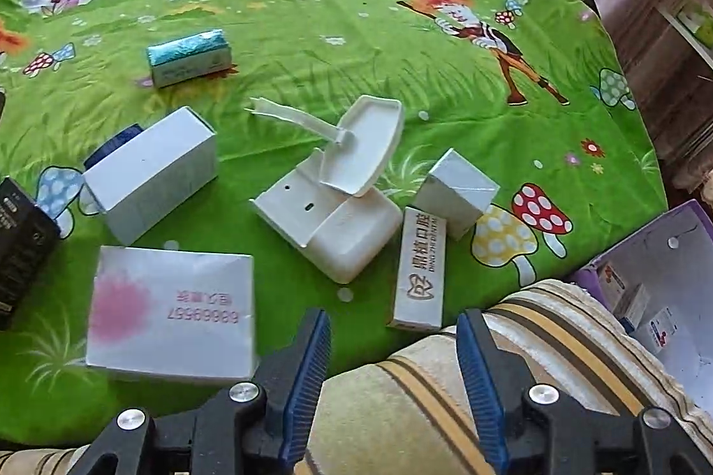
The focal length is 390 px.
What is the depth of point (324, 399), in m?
0.171
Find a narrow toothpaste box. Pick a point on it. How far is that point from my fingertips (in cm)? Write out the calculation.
Where the fingertips would meet: at (389, 317), depth ≈ 13.1 cm
Narrow toothpaste box: at (421, 269), depth ≈ 24.2 cm
Ahead = object depth - fingertip depth = 24.2 - 13.1 = 11.1 cm
Right of the fingertips ≈ 2.0 cm
Down from the fingertips ≈ -0.1 cm
Straight-line distance = √(ahead² + right² + down²) = √(11.1² + 2.0² + (-0.1)²) = 11.3 cm
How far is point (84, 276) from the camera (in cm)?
18.5
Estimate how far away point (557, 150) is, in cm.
38.1
